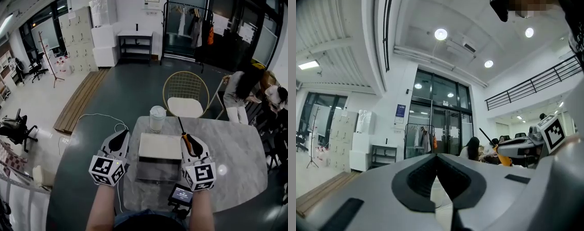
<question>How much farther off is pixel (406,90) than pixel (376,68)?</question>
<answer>The gap is 134 centimetres.</answer>
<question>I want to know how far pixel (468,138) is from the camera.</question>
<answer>I'd say 386 centimetres.</answer>
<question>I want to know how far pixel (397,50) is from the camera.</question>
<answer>Somewhere near 260 centimetres.</answer>
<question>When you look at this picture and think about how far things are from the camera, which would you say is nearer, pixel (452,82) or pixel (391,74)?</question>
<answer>Should be pixel (391,74).</answer>
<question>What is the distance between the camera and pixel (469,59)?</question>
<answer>About 383 centimetres.</answer>
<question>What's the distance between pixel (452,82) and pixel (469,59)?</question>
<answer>168 centimetres</answer>
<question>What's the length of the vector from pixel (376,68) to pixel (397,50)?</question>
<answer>Close to 229 centimetres.</answer>
